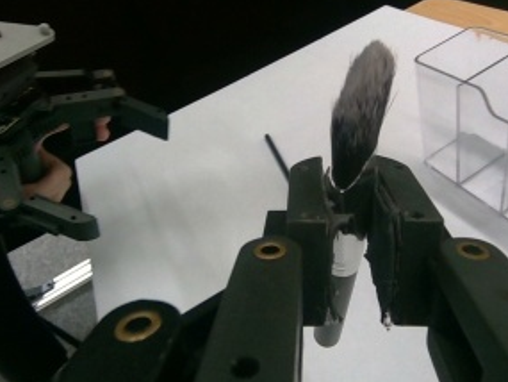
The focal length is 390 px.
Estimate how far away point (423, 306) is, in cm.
7.9
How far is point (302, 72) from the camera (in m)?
0.511
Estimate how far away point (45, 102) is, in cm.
26.0
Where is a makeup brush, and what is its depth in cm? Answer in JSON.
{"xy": [360, 106], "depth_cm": 8.2}
